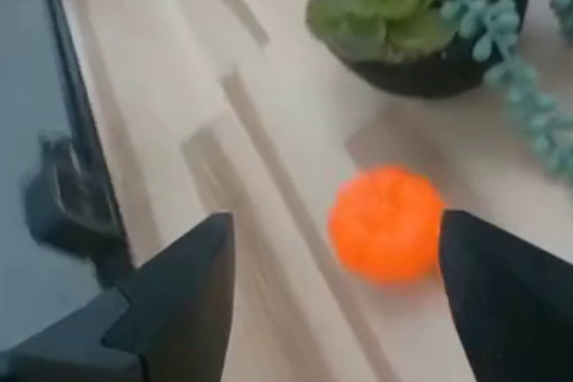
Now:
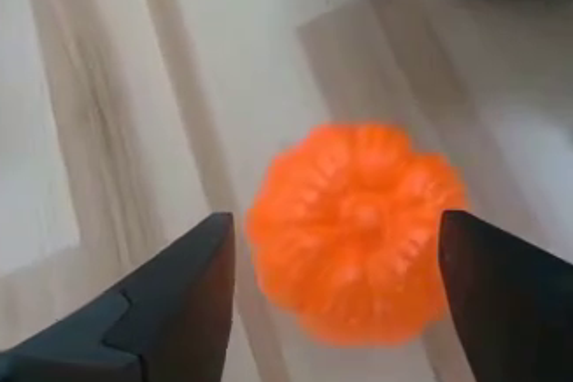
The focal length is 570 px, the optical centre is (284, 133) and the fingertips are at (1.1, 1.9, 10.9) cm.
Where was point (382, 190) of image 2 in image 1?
[394, 193]
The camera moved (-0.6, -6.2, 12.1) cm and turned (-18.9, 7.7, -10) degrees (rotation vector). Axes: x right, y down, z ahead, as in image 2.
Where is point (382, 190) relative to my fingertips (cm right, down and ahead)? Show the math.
In image 1: (394, 193)
Lens distortion: small
With the camera's turn undone = (394, 193) rotated by (18.9, -7.7, 10) degrees = (321, 16)
Shift in y = 16 - 190 = -174 px
Pixels from centre = 16 - 133 = -117 px
Depth = (focal length * move down - pixels from centre * move ahead) / shift = (570 * (-6.2) - (-117) * 12.1) / (-174) = (-3534 - (-1415.7)) / (-174) = -2118.3 / (-174) = 12.2 cm
Right of the camera = (x - centre x) * depth / focal length = (382 - 284) * 12.2 / 570 = 2.1 cm
Down from the camera = (y - centre y) * depth / focal length = (190 - 133) * 12.2 / 570 = 1.2 cm
From the fingertips = (right, down, depth) - fingertips = (2.1, 1.2, 12.2) - (1.1, 1.9, 10.9) = (1.0, -0.7, 1.3) cm
Between the fingers? maybe
